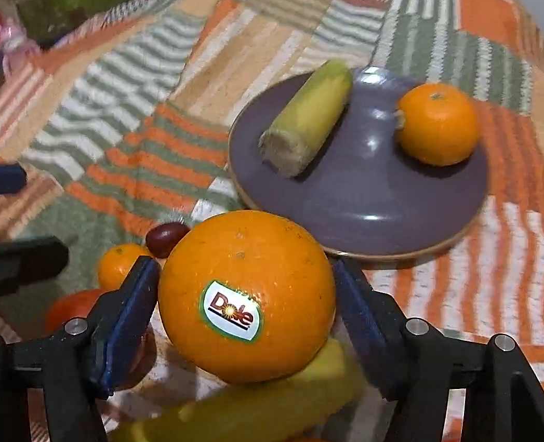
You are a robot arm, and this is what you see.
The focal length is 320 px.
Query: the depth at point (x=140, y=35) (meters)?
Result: around 0.331 m
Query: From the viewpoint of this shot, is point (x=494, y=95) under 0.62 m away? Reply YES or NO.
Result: YES
